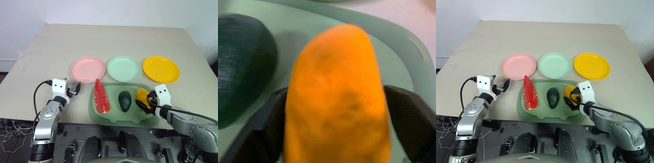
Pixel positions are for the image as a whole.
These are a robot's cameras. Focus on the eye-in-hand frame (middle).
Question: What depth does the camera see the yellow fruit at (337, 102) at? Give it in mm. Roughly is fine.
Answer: 64 mm

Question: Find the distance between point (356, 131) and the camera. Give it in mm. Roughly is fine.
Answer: 62 mm

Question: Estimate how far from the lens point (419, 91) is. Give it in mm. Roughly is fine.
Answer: 108 mm

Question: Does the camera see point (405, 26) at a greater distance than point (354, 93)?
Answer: yes

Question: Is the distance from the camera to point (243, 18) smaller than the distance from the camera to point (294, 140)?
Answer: no

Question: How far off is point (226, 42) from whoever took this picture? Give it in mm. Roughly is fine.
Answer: 82 mm

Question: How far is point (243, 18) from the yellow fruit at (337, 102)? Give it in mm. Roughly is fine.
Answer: 90 mm

